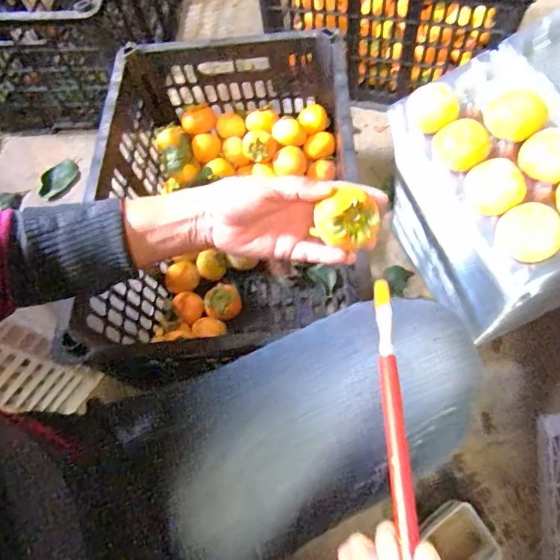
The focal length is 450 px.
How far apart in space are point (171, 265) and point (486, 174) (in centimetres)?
52.9

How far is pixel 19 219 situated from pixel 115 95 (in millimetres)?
355

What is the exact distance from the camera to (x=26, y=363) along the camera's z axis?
0.63 m

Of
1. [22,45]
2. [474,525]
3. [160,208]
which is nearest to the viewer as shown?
[160,208]

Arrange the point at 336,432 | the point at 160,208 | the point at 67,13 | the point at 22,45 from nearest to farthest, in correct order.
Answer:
the point at 336,432 → the point at 160,208 → the point at 67,13 → the point at 22,45

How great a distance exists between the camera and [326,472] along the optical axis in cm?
37.0

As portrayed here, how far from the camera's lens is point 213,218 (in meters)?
0.40

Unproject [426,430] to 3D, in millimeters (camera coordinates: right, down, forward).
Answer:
(118, 118, 365)

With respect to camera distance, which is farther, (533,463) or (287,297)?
(287,297)

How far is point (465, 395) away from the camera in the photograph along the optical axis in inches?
14.27

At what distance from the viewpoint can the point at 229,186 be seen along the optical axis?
391mm

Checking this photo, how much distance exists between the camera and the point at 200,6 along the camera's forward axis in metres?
1.13

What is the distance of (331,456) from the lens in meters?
0.37

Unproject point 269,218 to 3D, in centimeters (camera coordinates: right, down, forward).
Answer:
(-0.8, -5.7, 40.3)

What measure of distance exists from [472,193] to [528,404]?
40.6 cm

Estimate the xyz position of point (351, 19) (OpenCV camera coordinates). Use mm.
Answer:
(133, -485, 774)

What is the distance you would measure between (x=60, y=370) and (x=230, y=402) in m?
0.41

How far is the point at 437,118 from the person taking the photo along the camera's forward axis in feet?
1.52

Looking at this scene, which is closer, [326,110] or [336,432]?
[336,432]

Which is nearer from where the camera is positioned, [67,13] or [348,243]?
[348,243]

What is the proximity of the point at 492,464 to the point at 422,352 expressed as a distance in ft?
1.36

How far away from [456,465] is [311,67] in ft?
2.46

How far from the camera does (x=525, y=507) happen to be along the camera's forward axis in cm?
64.3
